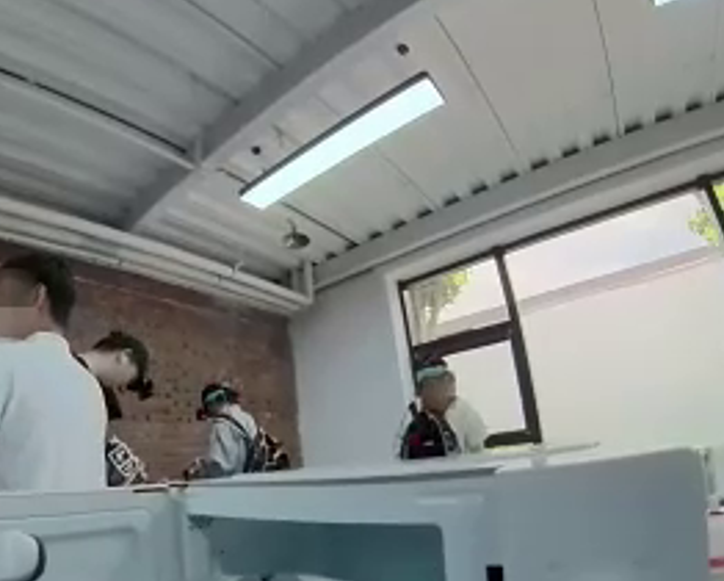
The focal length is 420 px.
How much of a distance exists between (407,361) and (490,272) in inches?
37.19

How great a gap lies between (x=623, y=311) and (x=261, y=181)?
8.036 feet

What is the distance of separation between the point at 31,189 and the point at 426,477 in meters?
2.870

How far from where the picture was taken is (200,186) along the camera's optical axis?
2.557m

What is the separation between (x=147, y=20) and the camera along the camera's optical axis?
150.8 centimetres

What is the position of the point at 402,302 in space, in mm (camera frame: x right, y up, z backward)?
(340, -100, -3586)

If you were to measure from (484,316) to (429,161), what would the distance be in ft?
4.001

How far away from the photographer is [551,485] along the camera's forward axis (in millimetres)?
166

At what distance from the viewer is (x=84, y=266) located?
245.7 centimetres

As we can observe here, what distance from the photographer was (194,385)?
113.51 inches

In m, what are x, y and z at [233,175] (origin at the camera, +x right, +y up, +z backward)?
(-0.778, 0.740, -2.545)

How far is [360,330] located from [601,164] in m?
2.178

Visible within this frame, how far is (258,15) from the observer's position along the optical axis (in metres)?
1.653

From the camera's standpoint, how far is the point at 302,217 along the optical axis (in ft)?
10.296

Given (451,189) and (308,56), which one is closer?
(308,56)

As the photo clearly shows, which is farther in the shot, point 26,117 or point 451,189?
point 451,189

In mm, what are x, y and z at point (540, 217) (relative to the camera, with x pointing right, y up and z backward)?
(1270, 538, -3020)

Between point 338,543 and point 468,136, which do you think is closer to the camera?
point 338,543

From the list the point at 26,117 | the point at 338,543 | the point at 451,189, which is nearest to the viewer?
the point at 338,543

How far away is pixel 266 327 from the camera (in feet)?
12.210

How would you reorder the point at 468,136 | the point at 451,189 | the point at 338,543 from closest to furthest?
the point at 338,543 → the point at 468,136 → the point at 451,189

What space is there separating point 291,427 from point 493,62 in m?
3.084

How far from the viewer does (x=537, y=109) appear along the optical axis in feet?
8.046
